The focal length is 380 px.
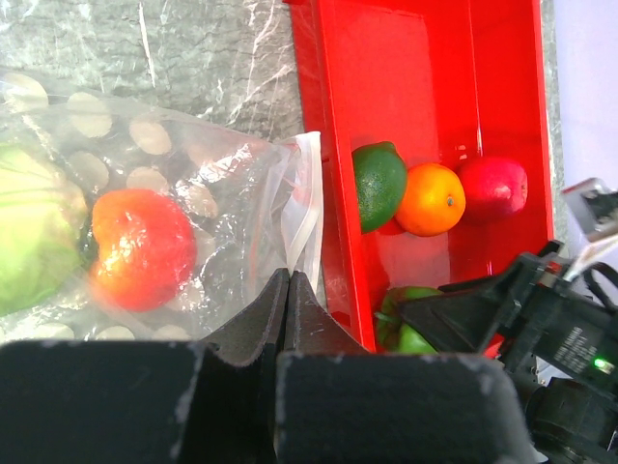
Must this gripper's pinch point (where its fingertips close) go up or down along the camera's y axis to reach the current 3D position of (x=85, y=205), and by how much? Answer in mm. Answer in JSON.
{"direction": "up", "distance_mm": 38}

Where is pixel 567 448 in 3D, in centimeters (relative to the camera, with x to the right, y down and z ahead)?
(26.0, 21.4, 37.5)

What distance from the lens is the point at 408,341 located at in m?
0.327

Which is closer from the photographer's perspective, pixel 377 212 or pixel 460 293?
pixel 460 293

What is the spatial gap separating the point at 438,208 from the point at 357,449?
1.193 feet

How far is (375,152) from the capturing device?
33.2cm

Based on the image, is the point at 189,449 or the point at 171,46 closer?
the point at 189,449

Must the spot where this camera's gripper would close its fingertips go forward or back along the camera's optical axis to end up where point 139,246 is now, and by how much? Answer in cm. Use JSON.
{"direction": "forward", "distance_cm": 10.6}

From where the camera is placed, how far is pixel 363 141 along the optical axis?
387 millimetres

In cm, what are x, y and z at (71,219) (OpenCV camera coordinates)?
(-15.4, -1.0, 24.5)

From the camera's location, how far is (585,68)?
1.924 ft

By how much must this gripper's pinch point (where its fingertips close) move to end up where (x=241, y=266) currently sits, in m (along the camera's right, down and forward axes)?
(-0.054, 0.011, 0.196)

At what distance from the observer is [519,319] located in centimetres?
27.4

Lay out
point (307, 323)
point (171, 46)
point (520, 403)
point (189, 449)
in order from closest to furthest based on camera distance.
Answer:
point (189, 449), point (307, 323), point (171, 46), point (520, 403)

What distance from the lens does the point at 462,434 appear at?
0.095ft

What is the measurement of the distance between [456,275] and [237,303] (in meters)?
0.276

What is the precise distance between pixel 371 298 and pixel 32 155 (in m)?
0.315

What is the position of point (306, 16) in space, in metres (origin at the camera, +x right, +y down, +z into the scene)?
(-0.001, -0.183, 0.316)

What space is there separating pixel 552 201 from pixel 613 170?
0.107 metres

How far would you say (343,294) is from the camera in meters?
0.334

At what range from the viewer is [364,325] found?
11.91 inches

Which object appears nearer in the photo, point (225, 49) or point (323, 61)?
point (323, 61)

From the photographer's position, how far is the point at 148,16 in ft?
0.945

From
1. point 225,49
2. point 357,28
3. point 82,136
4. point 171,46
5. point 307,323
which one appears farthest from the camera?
point 357,28

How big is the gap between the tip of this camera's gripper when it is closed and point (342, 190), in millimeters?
153

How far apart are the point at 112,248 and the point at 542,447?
458mm
